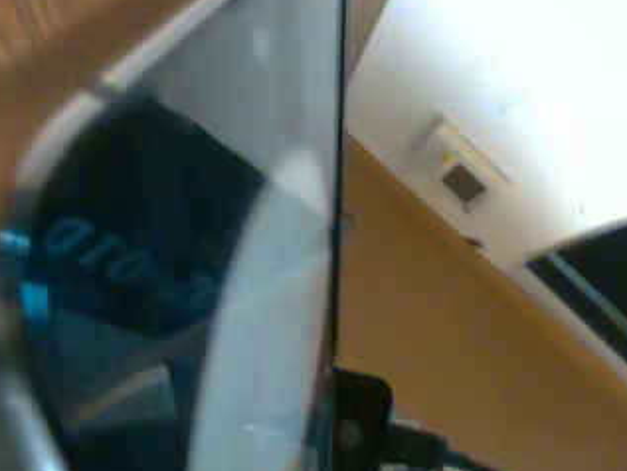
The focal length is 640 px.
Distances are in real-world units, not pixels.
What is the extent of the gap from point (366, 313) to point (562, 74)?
481 mm

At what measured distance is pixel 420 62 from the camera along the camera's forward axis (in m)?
0.804

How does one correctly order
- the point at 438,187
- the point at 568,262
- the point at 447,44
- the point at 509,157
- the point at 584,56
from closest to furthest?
the point at 584,56 < the point at 447,44 < the point at 509,157 < the point at 568,262 < the point at 438,187

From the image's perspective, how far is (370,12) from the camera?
2.406 feet

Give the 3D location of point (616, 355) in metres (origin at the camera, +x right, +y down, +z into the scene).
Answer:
(0.490, 0.196, 1.064)

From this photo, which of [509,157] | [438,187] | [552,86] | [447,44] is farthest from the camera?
[438,187]

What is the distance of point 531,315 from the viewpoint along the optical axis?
3.486 feet

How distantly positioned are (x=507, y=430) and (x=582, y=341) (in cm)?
20.0

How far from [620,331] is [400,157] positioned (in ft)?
1.416

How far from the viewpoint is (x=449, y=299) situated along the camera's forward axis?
41.14 inches

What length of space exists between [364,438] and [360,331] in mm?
784

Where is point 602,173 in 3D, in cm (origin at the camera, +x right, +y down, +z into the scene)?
(31.2, -6.7, 72.1)

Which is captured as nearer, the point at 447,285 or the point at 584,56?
the point at 584,56

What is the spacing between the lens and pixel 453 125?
2.803ft

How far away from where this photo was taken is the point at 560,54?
2.089 feet

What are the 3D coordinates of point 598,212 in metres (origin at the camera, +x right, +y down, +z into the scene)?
(0.334, -0.026, 0.781)

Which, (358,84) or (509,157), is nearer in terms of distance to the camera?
(509,157)

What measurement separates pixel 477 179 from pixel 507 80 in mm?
216

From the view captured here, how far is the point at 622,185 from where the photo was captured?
71.2cm

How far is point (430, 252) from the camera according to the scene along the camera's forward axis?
1.066 meters

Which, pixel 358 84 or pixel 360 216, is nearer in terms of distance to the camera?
pixel 358 84

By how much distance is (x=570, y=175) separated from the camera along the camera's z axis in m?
0.762

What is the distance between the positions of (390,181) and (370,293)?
0.199m
